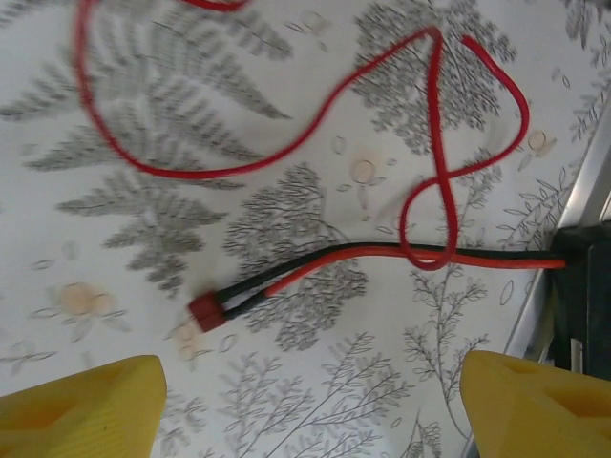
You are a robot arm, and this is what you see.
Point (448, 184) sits 147 mm from the camera.
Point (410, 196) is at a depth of 147 mm.
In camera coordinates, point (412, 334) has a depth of 159 mm.
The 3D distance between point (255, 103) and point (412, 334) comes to 113 mm.
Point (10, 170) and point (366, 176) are 130 mm apart.
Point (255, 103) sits 136 mm from the camera.
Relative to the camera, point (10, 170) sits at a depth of 133 mm.
